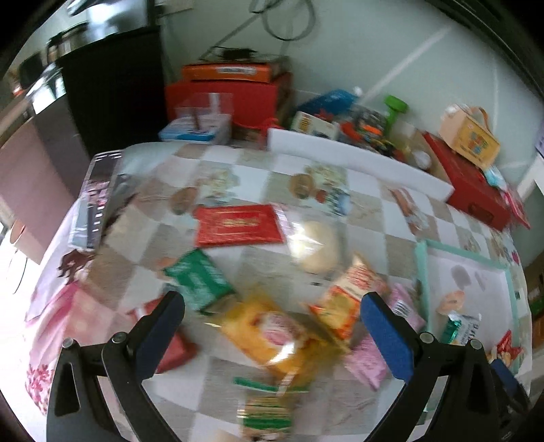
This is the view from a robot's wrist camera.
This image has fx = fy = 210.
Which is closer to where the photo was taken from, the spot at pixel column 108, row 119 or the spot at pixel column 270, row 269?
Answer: The nearer one is the spot at pixel column 270, row 269.
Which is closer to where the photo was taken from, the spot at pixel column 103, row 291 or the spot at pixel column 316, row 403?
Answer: The nearer one is the spot at pixel column 316, row 403.
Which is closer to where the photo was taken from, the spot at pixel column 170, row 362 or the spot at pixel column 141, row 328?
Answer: The nearer one is the spot at pixel column 141, row 328.
